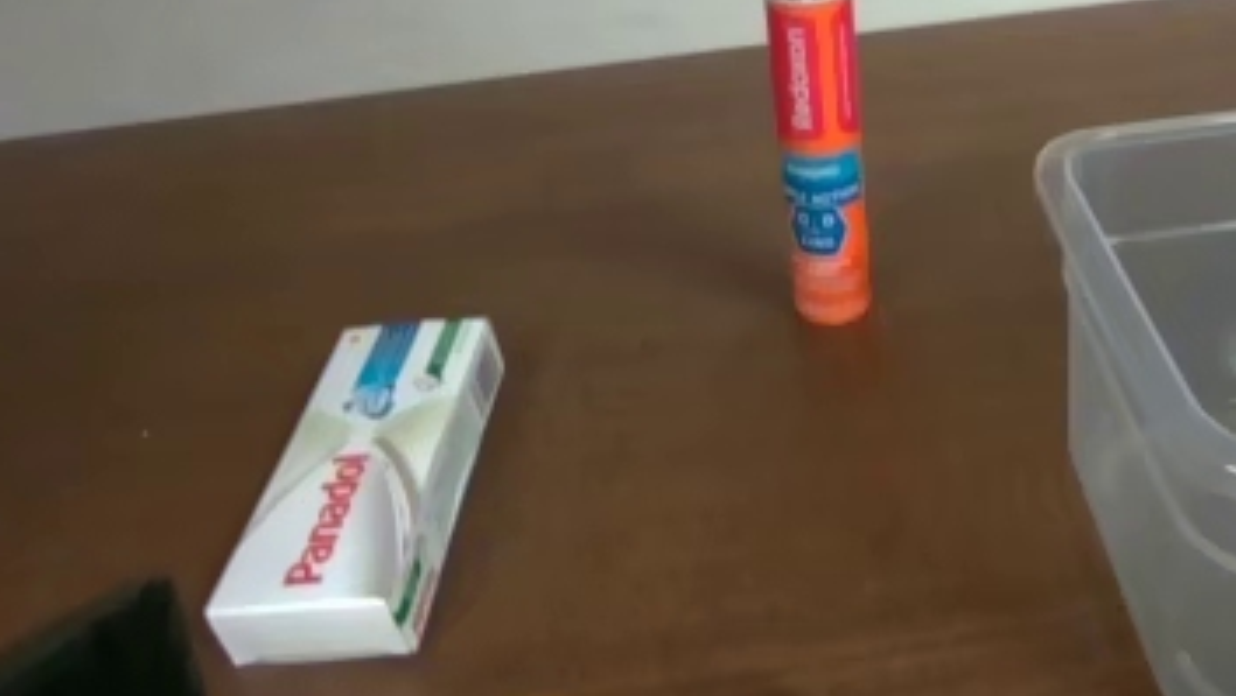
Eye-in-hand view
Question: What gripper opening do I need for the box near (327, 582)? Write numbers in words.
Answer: five centimetres

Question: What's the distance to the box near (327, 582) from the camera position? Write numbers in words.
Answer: twenty-nine centimetres

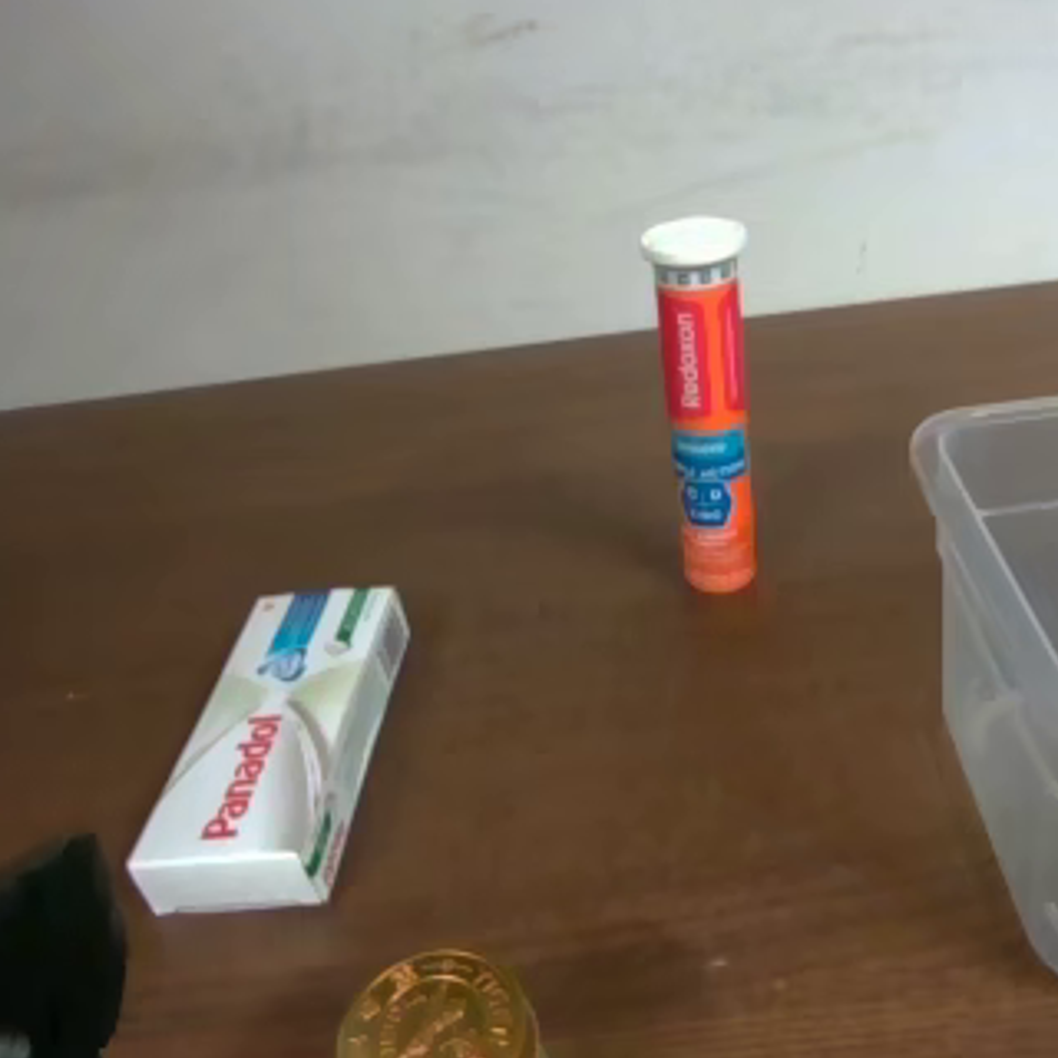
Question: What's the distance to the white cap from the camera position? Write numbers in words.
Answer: thirty-four centimetres

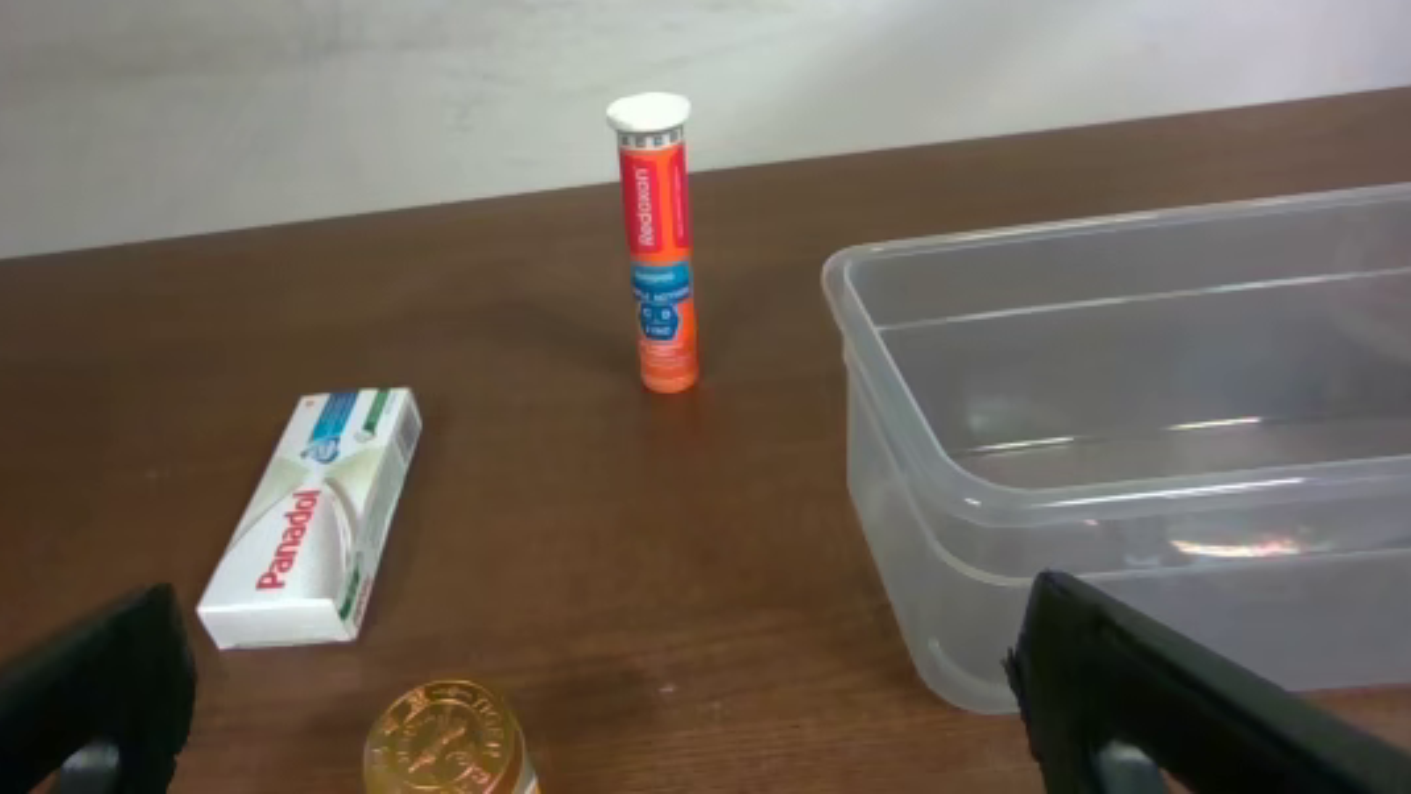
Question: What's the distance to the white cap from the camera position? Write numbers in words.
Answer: thirty-four centimetres

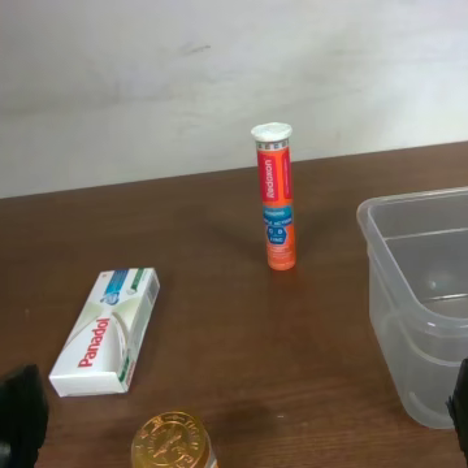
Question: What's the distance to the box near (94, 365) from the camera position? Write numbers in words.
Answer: twenty-nine centimetres

